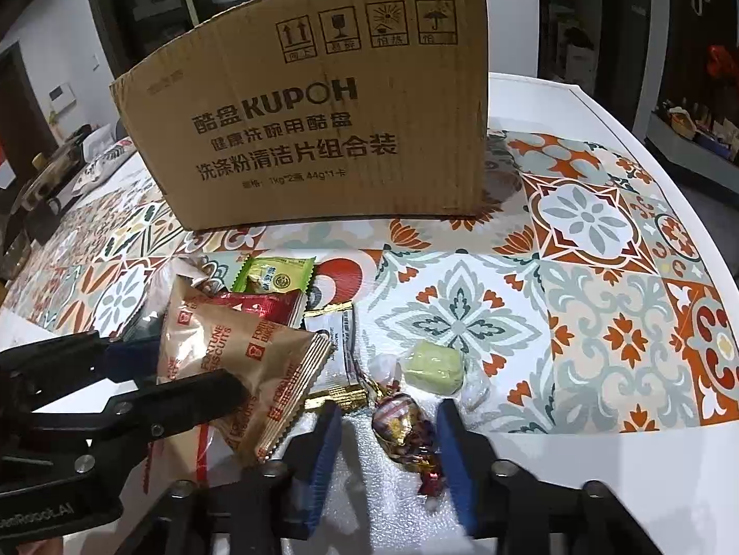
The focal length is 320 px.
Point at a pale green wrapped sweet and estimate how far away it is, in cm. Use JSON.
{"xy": [433, 367], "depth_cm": 13.1}
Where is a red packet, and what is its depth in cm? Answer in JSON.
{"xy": [264, 306], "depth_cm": 15.1}
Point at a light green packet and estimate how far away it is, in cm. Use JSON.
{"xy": [274, 276], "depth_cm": 17.1}
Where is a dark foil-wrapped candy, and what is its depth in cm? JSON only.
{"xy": [405, 426], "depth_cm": 11.0}
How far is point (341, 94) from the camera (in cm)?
12.8
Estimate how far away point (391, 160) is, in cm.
16.1
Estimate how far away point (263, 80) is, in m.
0.120
